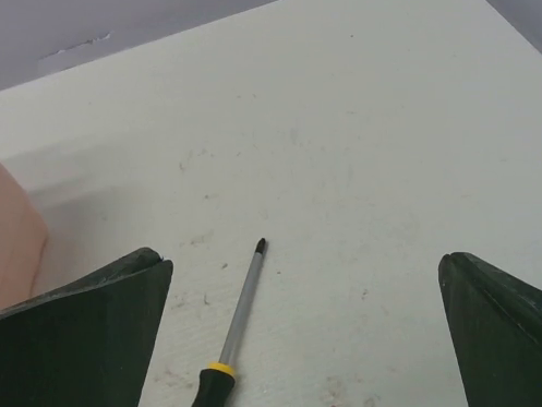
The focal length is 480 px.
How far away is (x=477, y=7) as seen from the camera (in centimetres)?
47.1

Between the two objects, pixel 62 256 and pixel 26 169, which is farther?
pixel 26 169

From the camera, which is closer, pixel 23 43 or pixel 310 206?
pixel 310 206

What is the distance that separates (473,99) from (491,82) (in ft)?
0.09

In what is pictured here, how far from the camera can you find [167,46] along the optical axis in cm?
57.6

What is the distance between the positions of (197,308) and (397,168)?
7.05 inches

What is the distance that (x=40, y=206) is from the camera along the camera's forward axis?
440 mm

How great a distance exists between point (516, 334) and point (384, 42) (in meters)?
0.43

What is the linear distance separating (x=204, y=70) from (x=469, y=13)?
284 millimetres

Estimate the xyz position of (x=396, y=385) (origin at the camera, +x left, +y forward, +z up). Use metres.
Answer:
(-0.070, 0.258, -0.102)

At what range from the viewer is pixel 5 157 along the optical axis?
0.51m

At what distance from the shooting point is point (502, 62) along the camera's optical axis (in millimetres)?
406

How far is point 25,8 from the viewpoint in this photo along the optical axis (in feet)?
1.96

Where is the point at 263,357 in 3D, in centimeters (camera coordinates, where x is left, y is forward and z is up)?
(0.4, 29.1, -9.4)

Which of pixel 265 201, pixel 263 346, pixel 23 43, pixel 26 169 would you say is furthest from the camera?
pixel 23 43

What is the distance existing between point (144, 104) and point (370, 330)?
0.34 m

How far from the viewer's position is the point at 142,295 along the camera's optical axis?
0.13 metres

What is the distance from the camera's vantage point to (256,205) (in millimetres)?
372

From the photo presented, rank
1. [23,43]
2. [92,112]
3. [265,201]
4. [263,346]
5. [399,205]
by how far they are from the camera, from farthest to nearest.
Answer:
[23,43], [92,112], [265,201], [399,205], [263,346]

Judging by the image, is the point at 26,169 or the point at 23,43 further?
the point at 23,43

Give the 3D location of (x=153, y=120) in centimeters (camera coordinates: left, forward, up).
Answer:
(11.6, 48.3, 8.3)

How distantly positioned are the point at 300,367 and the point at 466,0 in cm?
41.7

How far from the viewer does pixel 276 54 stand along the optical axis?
19.92 inches
